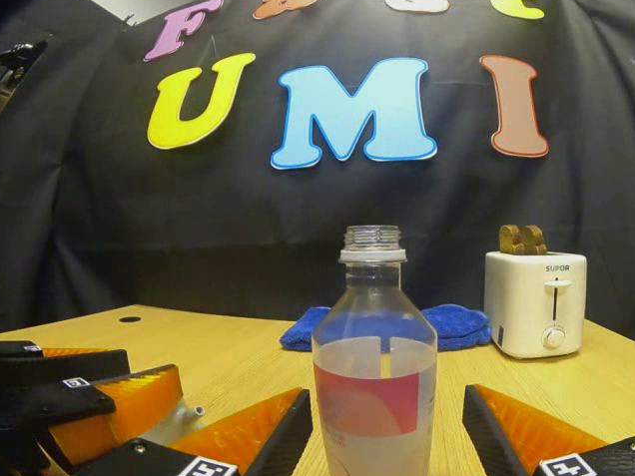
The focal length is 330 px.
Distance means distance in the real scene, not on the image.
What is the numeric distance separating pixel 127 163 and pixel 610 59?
4.574 ft

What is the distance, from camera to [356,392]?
122 millimetres

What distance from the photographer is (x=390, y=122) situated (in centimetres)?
62.8

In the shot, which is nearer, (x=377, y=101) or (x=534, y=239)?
(x=534, y=239)

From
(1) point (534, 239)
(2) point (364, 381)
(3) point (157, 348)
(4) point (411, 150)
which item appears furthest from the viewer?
(4) point (411, 150)

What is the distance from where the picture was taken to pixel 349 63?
26.25 inches

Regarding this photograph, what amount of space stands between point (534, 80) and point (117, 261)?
49.56 inches

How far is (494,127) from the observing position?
56.9 cm

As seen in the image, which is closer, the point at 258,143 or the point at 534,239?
the point at 534,239

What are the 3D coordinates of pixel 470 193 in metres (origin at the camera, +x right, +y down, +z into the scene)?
(0.305, -0.108, 0.585)

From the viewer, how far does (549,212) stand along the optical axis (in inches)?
21.01

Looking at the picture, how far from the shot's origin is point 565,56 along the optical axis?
1.636 ft

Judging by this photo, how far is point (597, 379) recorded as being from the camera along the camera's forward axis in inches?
8.82

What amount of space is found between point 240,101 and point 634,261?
3.458 ft

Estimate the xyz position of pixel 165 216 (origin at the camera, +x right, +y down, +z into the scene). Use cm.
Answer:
(-41.4, -7.1, 78.7)

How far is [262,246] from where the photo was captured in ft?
2.345

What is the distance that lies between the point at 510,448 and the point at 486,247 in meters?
0.581

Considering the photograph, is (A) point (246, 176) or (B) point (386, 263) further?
(A) point (246, 176)

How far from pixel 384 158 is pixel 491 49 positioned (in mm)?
442

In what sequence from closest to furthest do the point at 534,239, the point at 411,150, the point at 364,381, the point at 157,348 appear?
the point at 364,381 < the point at 534,239 < the point at 157,348 < the point at 411,150

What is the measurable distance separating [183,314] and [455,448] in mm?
736

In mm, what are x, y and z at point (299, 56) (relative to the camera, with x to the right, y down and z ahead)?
(-78, -537, 709)

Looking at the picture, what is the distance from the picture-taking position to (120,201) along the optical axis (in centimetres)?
83.3
